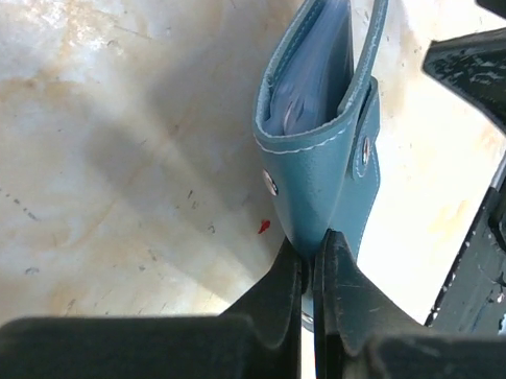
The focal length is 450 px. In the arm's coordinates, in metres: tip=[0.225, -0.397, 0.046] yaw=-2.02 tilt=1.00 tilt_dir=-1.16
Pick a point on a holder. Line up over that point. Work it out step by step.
Holder: at (327, 158)
Spot straight below the gripper: (256, 224)
Offset right in the image ≈ -0.024 m (measured in the arm's xy plane; from this camera angle, the point appears right of the landing spot)
Offset up in the image ≈ 0.032 m
Image right, in the arm's axes = (cos(yaw), sin(yaw)) = (cos(-2.02), sin(-2.02)) = (-0.434, -0.901)
Image up, in the arm's axes = (-sin(yaw), cos(yaw)) = (0.901, -0.434)
Move = offset right × image right + offset up × image up = -0.024 × (-0.434, -0.901) + 0.032 × (0.901, -0.434) = (0.039, 0.008) m
Goal = tip + move = (0.225, -0.397) + (0.039, 0.008) = (0.264, -0.389) m
Length of the move = √(0.039² + 0.008²) = 0.040 m
Lined up before the move (within 0.02 m)? 0.040 ≥ 0.02, so no
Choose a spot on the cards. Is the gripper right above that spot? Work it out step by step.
Cards: at (311, 85)
Spot straight below the gripper: (256, 224)
Offset right in the image ≈ -0.017 m (measured in the arm's xy plane; from this camera angle, the point appears right of the landing spot)
Offset up in the image ≈ 0.049 m
Image right, in the arm's axes = (cos(yaw), sin(yaw)) = (cos(-2.02), sin(-2.02)) = (-0.434, -0.901)
Image up, in the arm's axes = (-sin(yaw), cos(yaw)) = (0.901, -0.434)
Move = offset right × image right + offset up × image up = -0.017 × (-0.434, -0.901) + 0.049 × (0.901, -0.434) = (0.052, -0.006) m
Goal = tip + move = (0.225, -0.397) + (0.052, -0.006) = (0.277, -0.403) m
Length of the move = √(0.052² + (-0.006)²) = 0.052 m
Lined up (within 0.02 m)? 0.052 ≥ 0.02, so no
